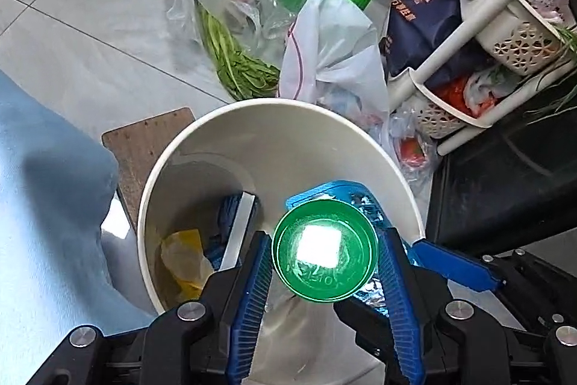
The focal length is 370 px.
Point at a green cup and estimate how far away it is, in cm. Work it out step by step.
Pixel: (324, 244)
Endpoints: (309, 201), (341, 299)
Size in the image = √((341 - 309)² + (299 - 201)²) = 103 px
True size ≈ 3.6 cm
Depth = focal length · true size / size in the image = 370 · 3.6 / 103 = 12.9 cm
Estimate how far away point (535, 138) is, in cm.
66.3
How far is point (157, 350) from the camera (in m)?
0.062
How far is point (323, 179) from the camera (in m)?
0.329
